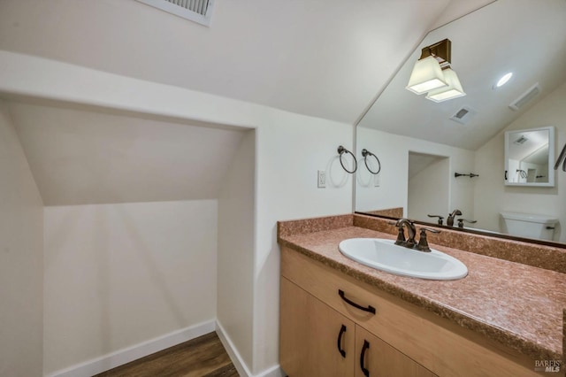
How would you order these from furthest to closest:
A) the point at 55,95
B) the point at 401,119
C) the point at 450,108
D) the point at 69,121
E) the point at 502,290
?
the point at 401,119, the point at 450,108, the point at 69,121, the point at 55,95, the point at 502,290

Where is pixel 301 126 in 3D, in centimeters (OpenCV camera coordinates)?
(11, -38, 139)

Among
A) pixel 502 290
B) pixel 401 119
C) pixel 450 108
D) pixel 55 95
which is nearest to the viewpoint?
pixel 502 290

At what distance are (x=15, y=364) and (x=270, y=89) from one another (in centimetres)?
178

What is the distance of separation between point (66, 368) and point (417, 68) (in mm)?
2719

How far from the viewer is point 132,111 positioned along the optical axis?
3.22 feet

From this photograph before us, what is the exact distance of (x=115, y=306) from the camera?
58.3 inches

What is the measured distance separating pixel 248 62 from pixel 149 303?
67.6 inches

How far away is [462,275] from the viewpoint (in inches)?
31.5

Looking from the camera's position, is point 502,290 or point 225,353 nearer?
point 502,290

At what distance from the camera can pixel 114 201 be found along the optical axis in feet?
4.74

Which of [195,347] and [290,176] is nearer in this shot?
[290,176]

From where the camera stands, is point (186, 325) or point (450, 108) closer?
point (450, 108)

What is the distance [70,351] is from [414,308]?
193 cm

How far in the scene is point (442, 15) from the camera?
1.20 metres

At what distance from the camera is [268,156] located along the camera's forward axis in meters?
1.27

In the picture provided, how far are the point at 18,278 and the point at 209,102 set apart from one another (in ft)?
4.00

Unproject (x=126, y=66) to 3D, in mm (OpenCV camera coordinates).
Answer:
(-651, -504, 921)

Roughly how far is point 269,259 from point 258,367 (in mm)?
634

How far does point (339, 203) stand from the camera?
1.60 metres

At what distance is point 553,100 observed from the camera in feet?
3.04

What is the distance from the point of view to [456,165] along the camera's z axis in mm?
1266

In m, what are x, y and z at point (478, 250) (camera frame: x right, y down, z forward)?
(0.93, 0.30, 1.06)
